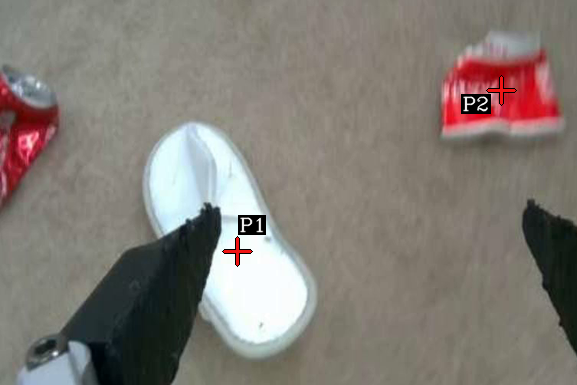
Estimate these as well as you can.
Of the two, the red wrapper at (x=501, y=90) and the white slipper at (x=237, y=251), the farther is the red wrapper.
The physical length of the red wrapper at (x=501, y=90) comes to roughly 5.7 inches.
